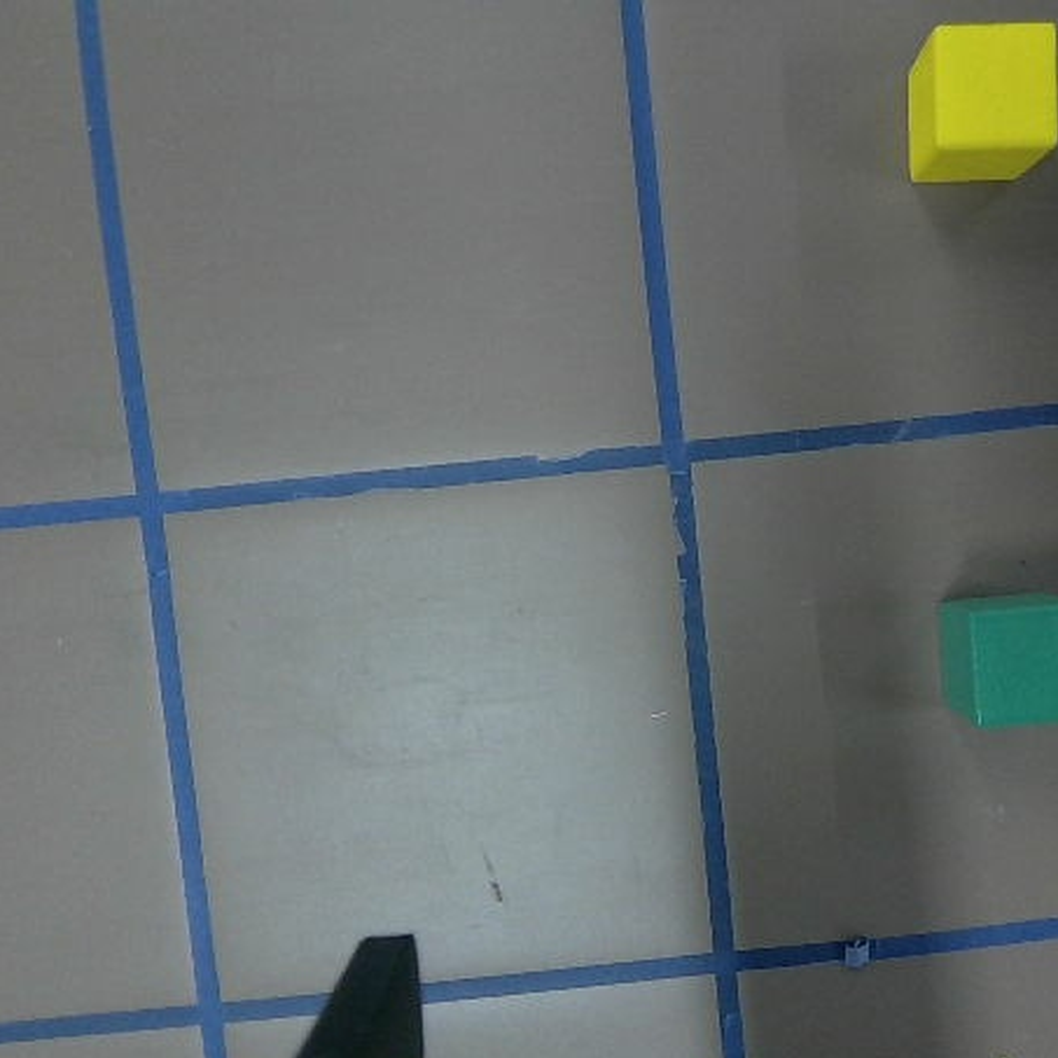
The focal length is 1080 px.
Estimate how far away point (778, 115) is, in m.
0.480
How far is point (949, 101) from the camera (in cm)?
43.2
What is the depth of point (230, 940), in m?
0.499
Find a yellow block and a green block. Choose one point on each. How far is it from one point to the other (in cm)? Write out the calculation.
Yellow block: at (982, 87), depth ≈ 43.2 cm
Green block: at (1017, 666), depth ≈ 44.7 cm
Offset in the image plane ≈ 23.3 cm
Depth offset = 44.7 − 43.2 = 1.5 cm
Distance = √(offset in the image plane² + depth offset²) = √(23.3² + 1.5²) = 23.3 cm
